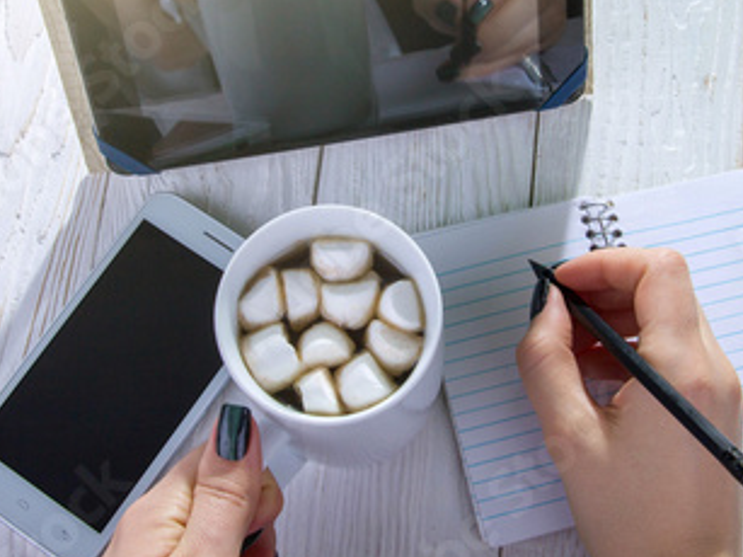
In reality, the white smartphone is seven centimetres wide.
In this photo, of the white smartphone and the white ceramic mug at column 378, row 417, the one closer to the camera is the white ceramic mug.
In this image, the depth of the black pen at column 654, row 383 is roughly forty centimetres.
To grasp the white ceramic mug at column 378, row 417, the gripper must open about nine centimetres.
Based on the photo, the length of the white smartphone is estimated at fifteen centimetres.
